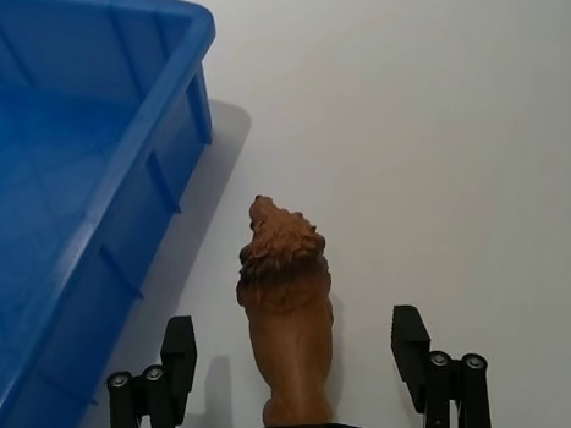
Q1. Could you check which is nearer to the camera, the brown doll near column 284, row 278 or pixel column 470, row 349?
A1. the brown doll near column 284, row 278

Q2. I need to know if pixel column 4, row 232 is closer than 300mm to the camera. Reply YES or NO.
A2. YES

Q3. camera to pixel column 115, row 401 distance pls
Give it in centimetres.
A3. 13.9cm

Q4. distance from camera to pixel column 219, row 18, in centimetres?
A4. 32.9cm

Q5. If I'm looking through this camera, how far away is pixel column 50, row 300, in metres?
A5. 0.146m

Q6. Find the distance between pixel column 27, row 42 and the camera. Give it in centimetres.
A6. 25.6cm

